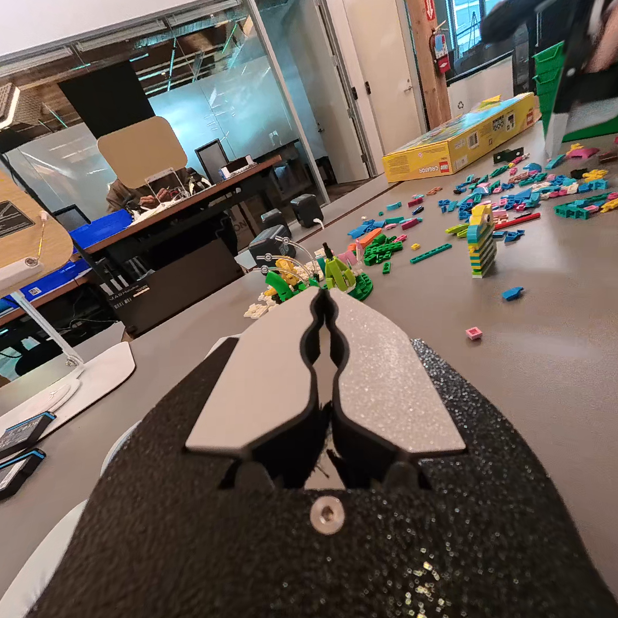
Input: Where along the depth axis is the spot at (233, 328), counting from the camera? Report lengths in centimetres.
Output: Roughly 38.7 centimetres.
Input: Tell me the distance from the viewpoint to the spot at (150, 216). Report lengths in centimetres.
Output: About 155.0 centimetres from the camera.
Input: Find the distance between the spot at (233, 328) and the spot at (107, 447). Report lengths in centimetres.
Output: ~17.3 centimetres
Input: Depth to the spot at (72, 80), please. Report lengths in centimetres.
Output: Close to 117.3 centimetres.
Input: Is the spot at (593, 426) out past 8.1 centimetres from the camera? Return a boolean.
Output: true
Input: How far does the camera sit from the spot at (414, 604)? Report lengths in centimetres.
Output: It's roughly 3.9 centimetres from the lens.
